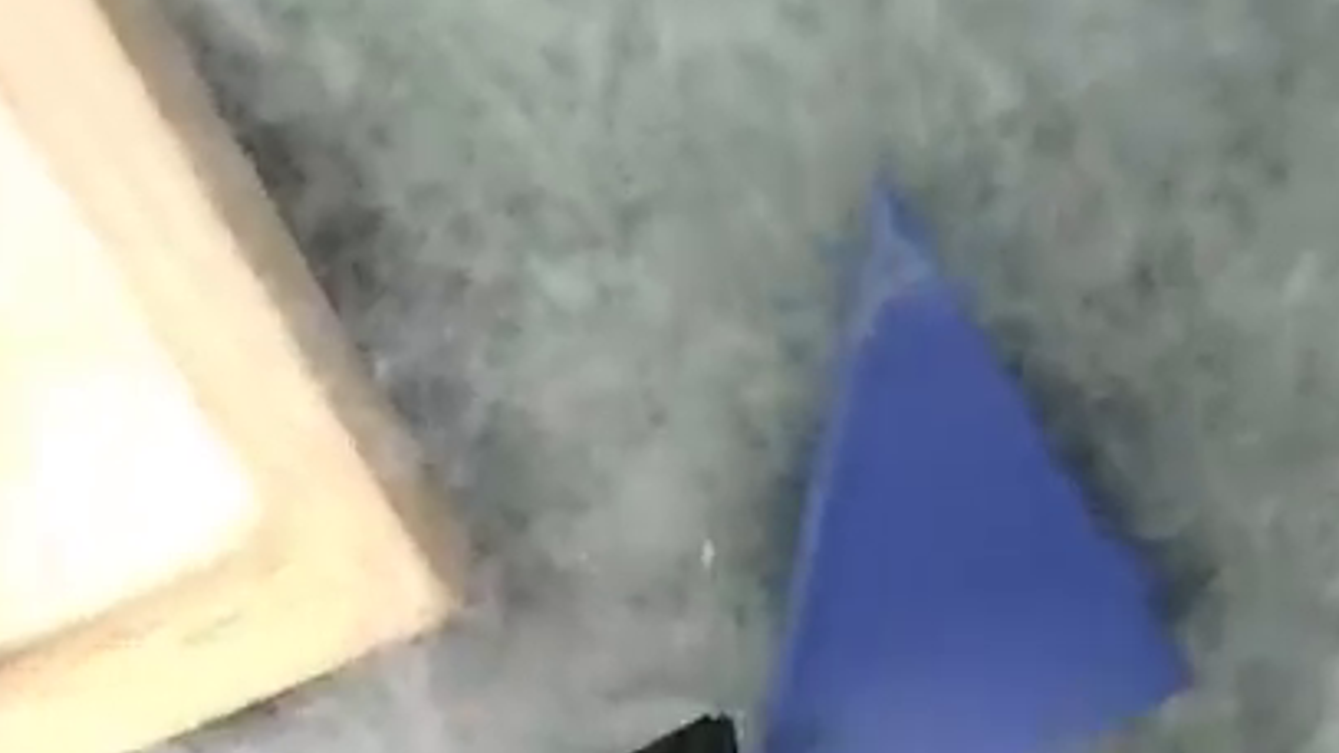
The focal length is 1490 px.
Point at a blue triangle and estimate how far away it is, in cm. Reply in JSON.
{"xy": [942, 577], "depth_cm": 12.3}
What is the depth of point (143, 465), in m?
0.123
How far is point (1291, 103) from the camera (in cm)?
11.2
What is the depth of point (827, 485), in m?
0.121
